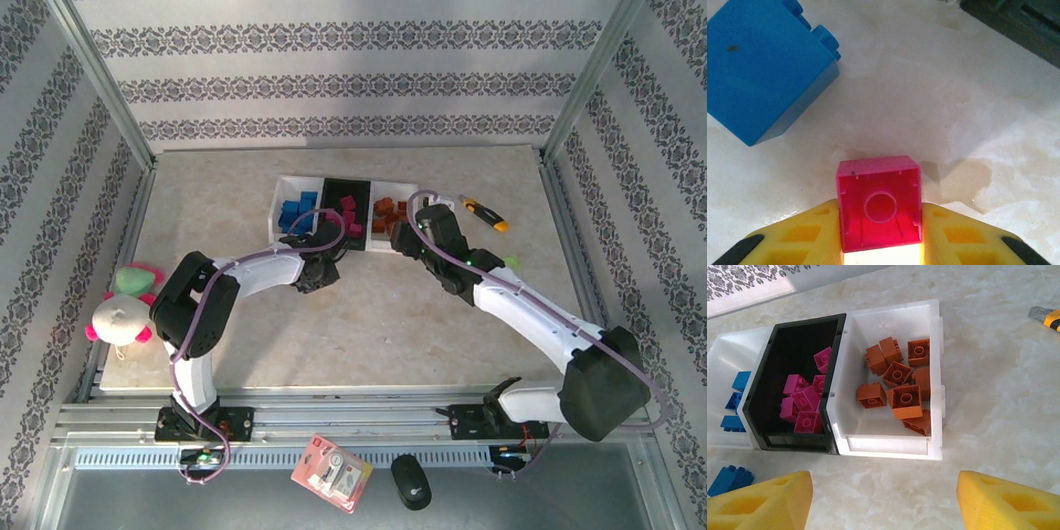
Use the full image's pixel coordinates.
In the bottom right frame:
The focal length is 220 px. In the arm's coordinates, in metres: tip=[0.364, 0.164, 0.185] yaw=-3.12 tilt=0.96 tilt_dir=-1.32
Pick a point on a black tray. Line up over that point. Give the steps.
Black tray: pixel (798, 326)
Where the gripper would land: (931, 498)
Gap right in the picture ≈ -0.158 m
Gap up in the picture ≈ 0.225 m
Picture right, in the arm's axes = (cos(yaw), sin(yaw)) = (cos(-3.12), sin(-3.12)) = (-1.000, -0.022)
Picture up, in the arm's axes = (-sin(yaw), cos(yaw)) = (0.022, -1.000)
Move = gap right × picture right + gap up × picture up = -0.158 × (-1.000, -0.022) + 0.225 × (0.022, -1.000) = (0.163, -0.222) m
Target = tip + move = (0.364, 0.164) + (0.163, -0.222) = (0.527, -0.058) m
Length of the move = √(0.163² + (-0.222)²) = 0.275 m
Lined up before the move (within 0.02 m)? 0.275 ≥ 0.02, so no
